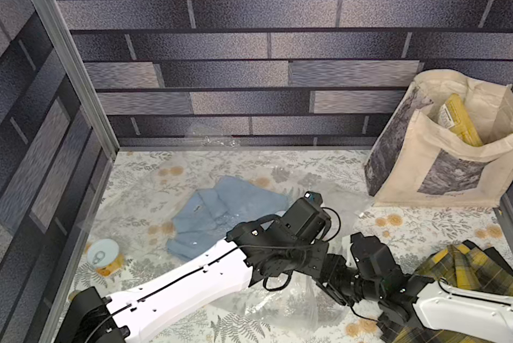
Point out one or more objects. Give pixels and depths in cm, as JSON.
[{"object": "white round tape roll", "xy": [102, 253], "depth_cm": 93.4}]
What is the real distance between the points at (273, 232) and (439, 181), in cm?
55.4
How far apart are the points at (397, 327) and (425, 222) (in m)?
0.34
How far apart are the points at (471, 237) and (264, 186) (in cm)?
57.8
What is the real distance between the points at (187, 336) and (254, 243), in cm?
43.9
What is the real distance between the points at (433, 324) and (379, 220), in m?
0.48
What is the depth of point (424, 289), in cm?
64.2
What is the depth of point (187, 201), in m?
1.10
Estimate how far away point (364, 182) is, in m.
1.15
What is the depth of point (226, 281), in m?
0.52
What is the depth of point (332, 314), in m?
0.90
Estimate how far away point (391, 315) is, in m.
0.67
